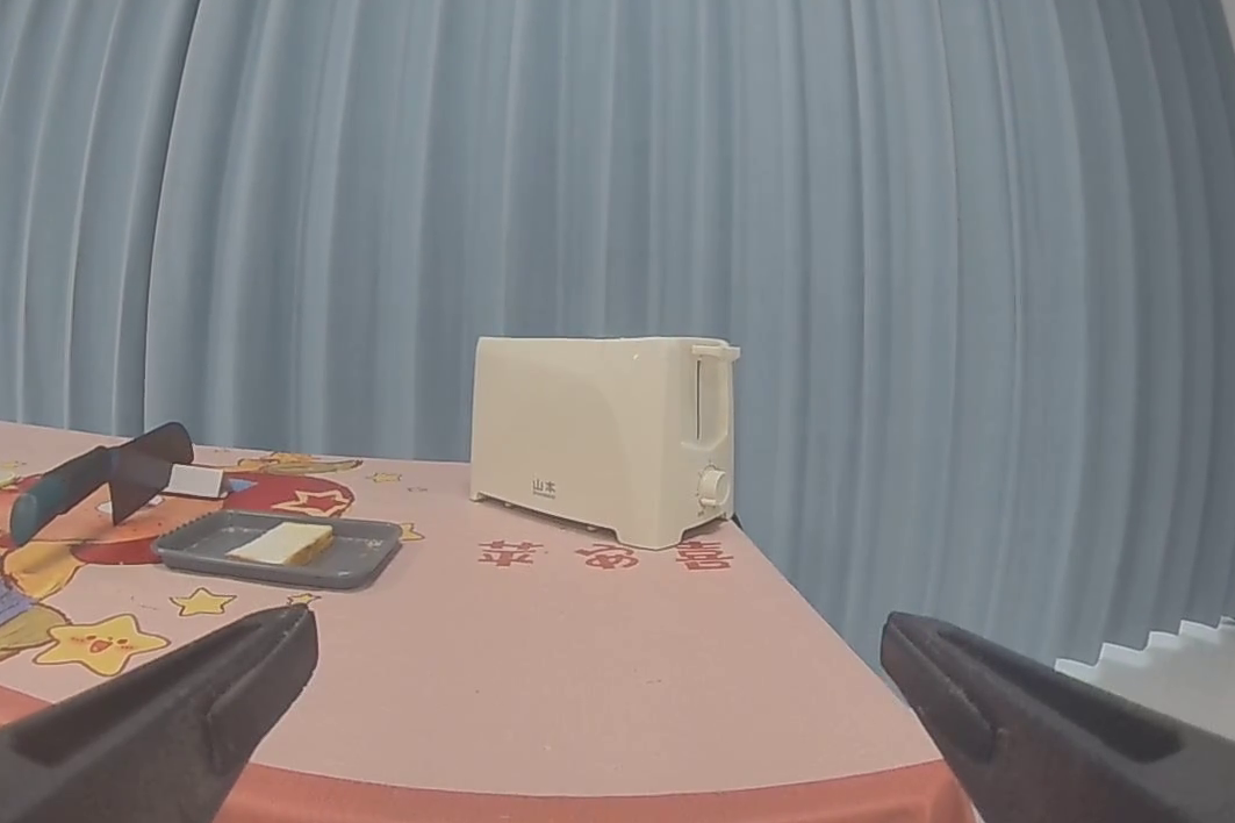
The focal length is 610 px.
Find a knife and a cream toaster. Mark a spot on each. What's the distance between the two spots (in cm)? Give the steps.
Knife: at (135, 469), depth ~ 41.6 cm
Cream toaster: at (616, 431), depth ~ 46.3 cm
Difference across the image ~ 39.6 cm
Depth difference = 46.3 - 41.6 = 4.7 cm
Straight-line distance = sqrt(difference across the image**2 + depth difference**2) = sqrt(39.6**2 + 4.7**2) = 39.9 cm
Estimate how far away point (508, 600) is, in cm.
34.5
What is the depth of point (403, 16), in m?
1.276
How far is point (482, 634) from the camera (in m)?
0.297
